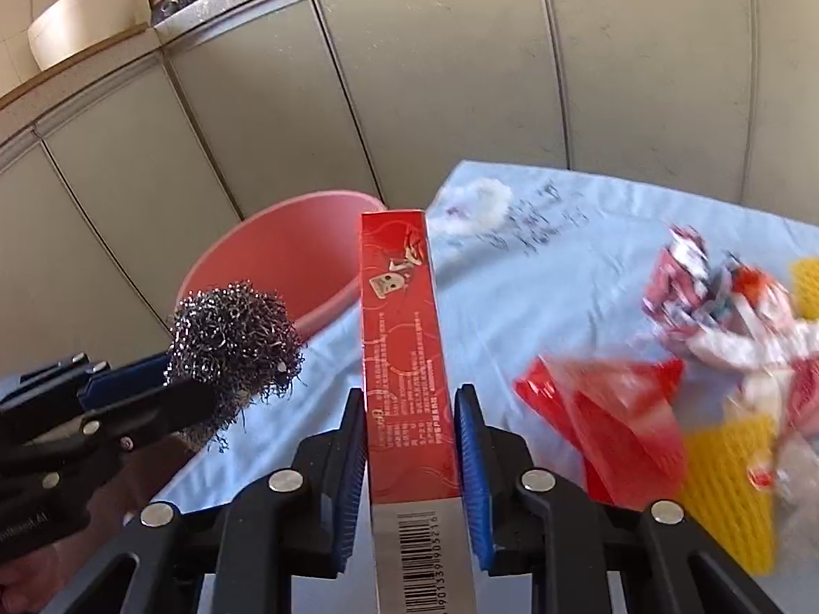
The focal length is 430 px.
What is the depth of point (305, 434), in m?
0.242
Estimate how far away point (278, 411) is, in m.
0.257
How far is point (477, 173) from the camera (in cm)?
39.8
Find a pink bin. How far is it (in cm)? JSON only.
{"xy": [297, 248], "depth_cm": 49.2}
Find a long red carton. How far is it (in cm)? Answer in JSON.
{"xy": [422, 555], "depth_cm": 9.0}
